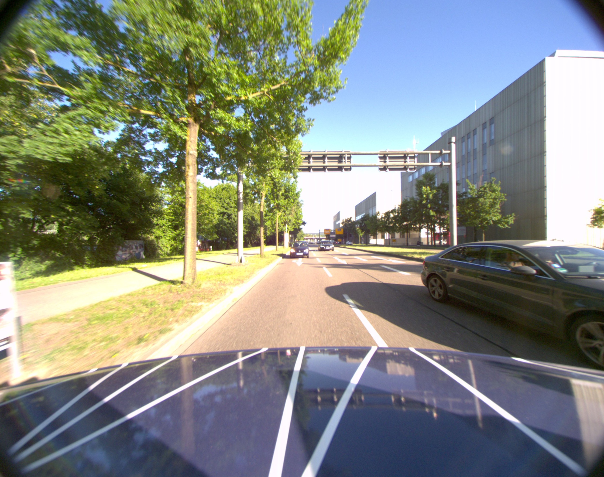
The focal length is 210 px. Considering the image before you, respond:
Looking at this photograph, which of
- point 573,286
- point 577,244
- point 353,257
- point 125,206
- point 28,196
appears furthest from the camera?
point 577,244

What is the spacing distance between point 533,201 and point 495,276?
35797 millimetres

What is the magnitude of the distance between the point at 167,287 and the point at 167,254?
18.3m

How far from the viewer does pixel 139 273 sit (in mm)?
9969

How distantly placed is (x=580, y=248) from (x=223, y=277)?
40.6 meters

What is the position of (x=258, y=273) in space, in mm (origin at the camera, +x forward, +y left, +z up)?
(9697, 2037, -1486)

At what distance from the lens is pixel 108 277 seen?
28.2ft

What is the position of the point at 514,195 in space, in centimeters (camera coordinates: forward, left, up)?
(2981, -2965, 643)

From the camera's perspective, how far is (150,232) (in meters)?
17.0

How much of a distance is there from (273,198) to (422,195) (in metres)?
24.9

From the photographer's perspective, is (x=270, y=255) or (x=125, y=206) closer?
(x=125, y=206)

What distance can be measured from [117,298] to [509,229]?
140ft

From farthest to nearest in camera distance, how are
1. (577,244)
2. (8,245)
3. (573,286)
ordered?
(577,244)
(8,245)
(573,286)

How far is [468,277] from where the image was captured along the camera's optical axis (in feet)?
13.1

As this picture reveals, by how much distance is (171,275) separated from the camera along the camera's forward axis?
9.51 meters

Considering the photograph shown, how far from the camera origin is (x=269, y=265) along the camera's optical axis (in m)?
12.8

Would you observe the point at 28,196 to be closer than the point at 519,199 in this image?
Yes

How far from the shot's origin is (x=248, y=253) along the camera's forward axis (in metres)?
22.8

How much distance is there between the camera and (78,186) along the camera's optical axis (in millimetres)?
10573

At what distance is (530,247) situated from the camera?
27555 millimetres

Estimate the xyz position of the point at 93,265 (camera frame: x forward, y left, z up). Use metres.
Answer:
(13.35, 13.18, -1.58)

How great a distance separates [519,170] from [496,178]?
343 centimetres
